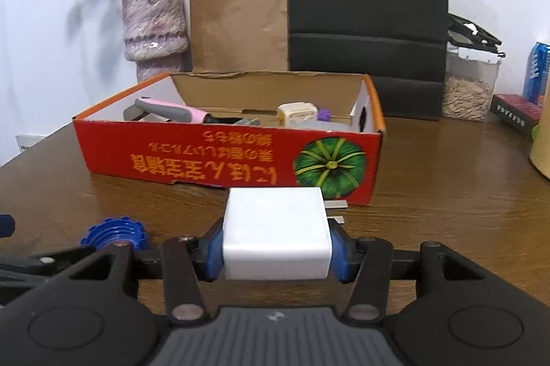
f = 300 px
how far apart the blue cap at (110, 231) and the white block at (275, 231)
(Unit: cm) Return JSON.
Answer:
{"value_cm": 14.7}
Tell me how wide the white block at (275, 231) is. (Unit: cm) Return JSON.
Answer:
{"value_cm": 4.5}
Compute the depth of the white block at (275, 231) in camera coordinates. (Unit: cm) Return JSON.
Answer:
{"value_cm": 12.3}
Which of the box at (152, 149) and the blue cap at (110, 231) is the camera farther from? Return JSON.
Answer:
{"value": "box"}
